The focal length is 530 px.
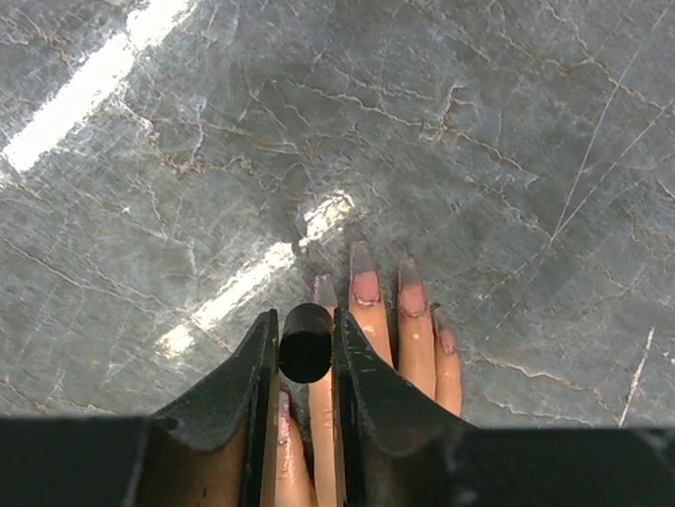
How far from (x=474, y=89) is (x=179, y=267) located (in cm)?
12.5

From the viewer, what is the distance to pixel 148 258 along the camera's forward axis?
0.637ft

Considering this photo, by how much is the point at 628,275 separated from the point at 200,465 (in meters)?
0.233

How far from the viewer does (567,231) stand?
217 millimetres

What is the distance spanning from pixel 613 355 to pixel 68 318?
0.787 ft

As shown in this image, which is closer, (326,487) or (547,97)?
(547,97)

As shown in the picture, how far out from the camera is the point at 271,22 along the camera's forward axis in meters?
0.166

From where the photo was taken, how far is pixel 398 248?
209 millimetres

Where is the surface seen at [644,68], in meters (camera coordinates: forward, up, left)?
(0.192, 0.066, -0.109)

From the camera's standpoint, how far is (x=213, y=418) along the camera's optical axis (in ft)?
0.256

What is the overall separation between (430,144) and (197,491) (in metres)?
0.164

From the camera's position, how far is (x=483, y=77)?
0.605 ft

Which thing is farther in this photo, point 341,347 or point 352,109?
point 352,109

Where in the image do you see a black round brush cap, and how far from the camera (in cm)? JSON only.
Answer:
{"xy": [306, 343], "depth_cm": 14.4}

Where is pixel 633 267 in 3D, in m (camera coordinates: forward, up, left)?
(0.230, -0.006, -0.127)

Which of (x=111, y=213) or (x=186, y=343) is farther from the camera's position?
(x=186, y=343)

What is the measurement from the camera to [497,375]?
24.5 cm

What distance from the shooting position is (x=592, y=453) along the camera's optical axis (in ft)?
0.110
